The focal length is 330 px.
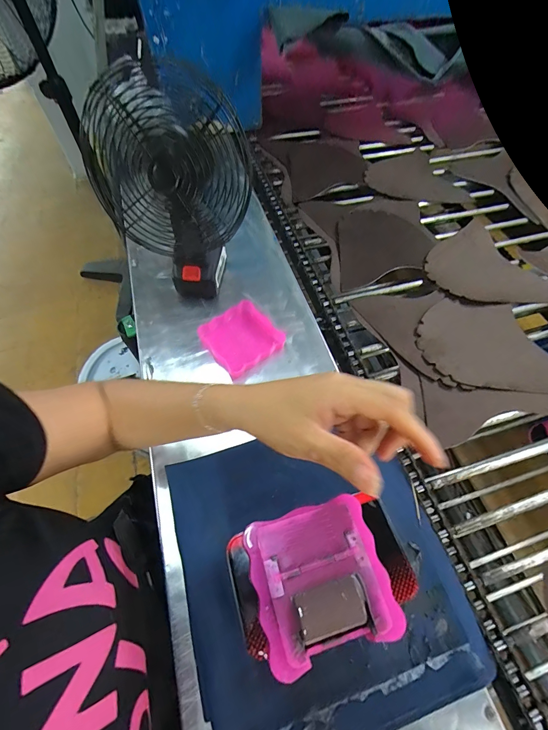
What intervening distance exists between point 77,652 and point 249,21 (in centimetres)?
112.9

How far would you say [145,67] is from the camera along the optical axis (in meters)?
0.711

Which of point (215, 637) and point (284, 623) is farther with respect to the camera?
point (215, 637)

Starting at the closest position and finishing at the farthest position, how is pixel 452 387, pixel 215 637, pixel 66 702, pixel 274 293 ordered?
1. pixel 66 702
2. pixel 215 637
3. pixel 452 387
4. pixel 274 293

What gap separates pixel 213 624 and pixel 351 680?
14.9 centimetres

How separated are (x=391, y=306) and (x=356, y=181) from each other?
407 mm

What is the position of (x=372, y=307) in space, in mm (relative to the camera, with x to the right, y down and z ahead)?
(182, -106, 608)

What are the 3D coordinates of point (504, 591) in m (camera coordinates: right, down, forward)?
(0.269, 0.265, 0.387)

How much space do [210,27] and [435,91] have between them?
0.701 metres

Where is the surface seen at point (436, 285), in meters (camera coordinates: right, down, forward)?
(0.307, -0.151, 0.628)

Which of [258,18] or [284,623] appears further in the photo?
[258,18]

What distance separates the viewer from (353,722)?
314mm

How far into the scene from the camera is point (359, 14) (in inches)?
31.68

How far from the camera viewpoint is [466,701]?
0.327 meters

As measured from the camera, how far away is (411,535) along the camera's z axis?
39.7 cm

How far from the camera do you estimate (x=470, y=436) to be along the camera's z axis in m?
0.482

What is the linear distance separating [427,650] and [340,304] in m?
0.490

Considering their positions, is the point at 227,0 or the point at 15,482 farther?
the point at 227,0

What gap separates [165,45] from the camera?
0.702m

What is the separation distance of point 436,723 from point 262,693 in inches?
6.73

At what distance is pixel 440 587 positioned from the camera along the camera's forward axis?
36.6 centimetres

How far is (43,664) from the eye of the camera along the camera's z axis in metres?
0.175

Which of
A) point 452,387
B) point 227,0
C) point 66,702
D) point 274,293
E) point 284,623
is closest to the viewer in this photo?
point 66,702
